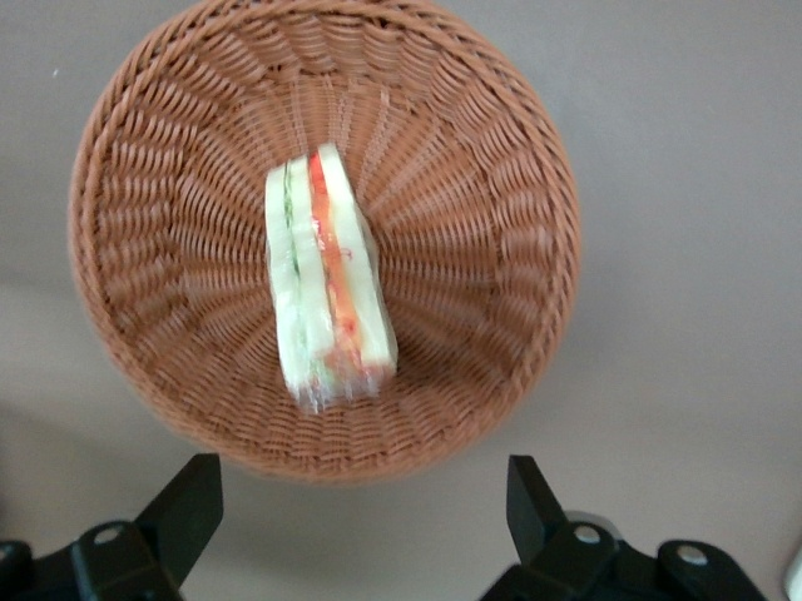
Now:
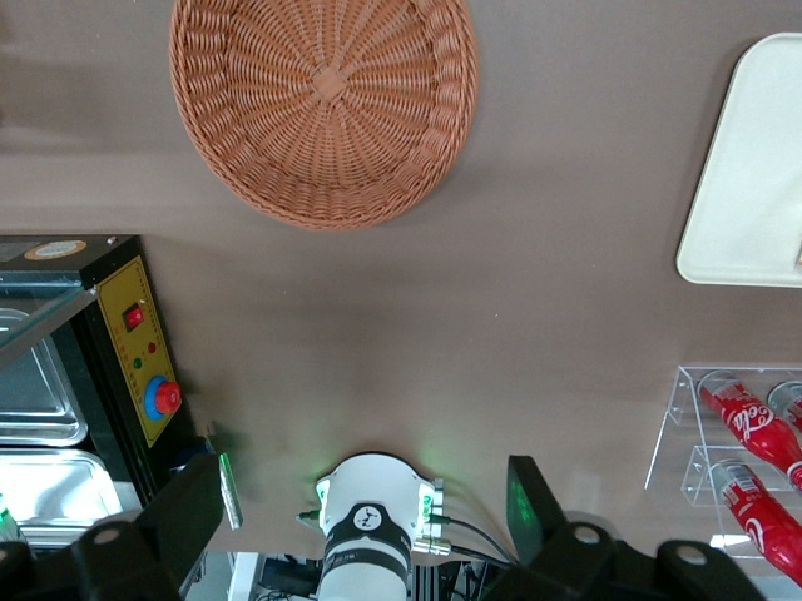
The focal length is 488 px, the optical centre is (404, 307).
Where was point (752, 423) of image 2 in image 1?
out of view
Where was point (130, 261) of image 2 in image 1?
out of view
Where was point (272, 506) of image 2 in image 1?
out of view
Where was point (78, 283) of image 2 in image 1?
out of view
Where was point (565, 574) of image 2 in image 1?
on the gripper
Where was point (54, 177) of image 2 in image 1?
out of view
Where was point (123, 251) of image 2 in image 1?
out of view
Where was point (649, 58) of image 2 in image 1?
out of view
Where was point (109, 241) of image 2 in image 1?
out of view
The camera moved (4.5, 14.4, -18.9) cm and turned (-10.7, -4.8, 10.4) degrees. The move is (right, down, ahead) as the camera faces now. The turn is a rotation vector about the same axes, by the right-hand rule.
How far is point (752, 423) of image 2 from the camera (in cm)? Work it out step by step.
Match in image 1: out of view, so can't triangulate
Estimated depth ≈ 57.0 cm
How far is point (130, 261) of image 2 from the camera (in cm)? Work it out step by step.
Match in image 1: out of view, so can't triangulate
Estimated depth ≈ 58.1 cm
